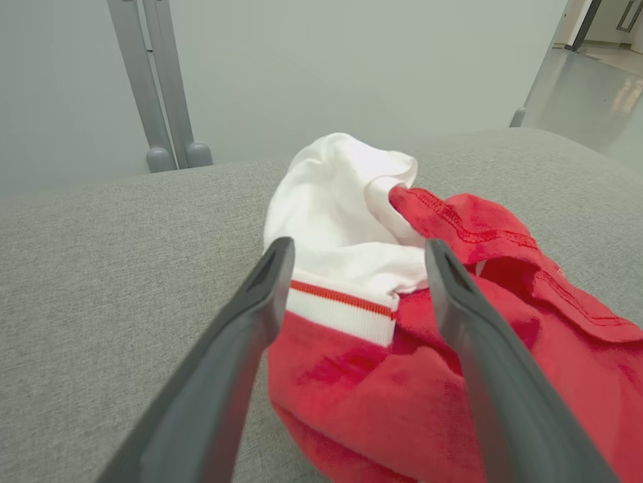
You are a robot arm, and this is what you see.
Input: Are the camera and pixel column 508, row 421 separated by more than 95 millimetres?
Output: no
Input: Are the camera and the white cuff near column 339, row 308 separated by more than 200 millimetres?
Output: no
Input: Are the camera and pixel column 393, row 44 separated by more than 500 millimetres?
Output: yes
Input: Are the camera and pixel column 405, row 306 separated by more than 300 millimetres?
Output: no
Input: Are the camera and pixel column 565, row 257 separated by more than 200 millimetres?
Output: yes
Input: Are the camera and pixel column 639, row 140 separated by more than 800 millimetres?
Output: yes
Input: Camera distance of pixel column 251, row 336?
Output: 77 millimetres
